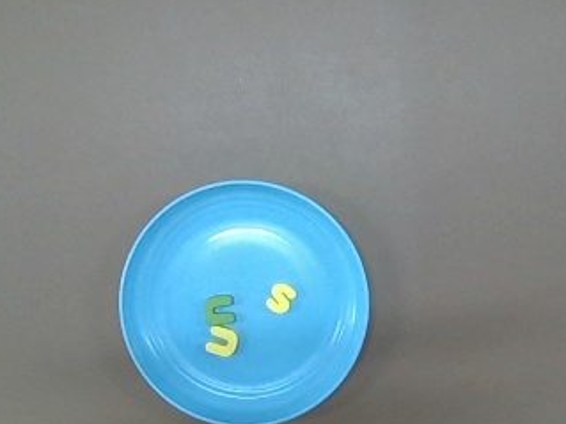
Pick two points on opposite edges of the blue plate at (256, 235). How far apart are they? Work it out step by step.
True size ≈ 20.0 cm
Edge pixels: (117, 305), (369, 305)
Size in pixels = 369 - 117 = 252 px
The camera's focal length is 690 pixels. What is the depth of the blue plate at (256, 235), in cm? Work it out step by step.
Depth = focal length · true size / size in pixels = 690 · 20.0 / 252 = 54.8 cm
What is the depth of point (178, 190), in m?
0.565
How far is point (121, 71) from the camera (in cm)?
55.9
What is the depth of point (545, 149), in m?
0.554
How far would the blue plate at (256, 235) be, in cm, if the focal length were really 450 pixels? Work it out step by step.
Depth = focal length · true size / size in pixels = 450 · 20.0 / 252 = 35.7 cm
